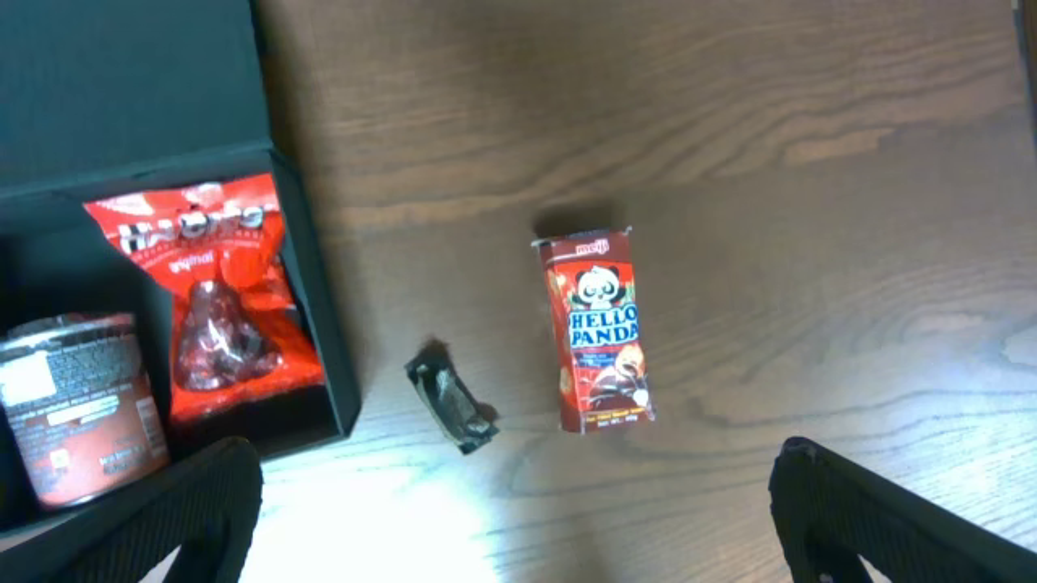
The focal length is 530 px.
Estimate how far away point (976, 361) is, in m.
0.495
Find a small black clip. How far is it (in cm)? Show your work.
Position in the image: (451, 400)
Edges: (420, 351), (482, 446)
Size in pixels = √((482 - 420)² + (446 - 351)²) = 113 px
True size ≈ 8.5 cm
Depth = focal length · true size / size in pixels = 530 · 8.5 / 113 = 39.9 cm
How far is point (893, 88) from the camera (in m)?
0.476
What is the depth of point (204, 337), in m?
0.330
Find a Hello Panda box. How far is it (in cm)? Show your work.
Position in the image: (595, 332)
Edges: (581, 234), (607, 427)
Size in pixels = √((607 - 581)² + (427 - 234)²) = 195 px
True size ≈ 14.1 cm
Depth = focal length · true size / size in pixels = 530 · 14.1 / 195 = 38.3 cm
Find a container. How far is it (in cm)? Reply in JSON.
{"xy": [115, 83], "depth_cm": 30.9}
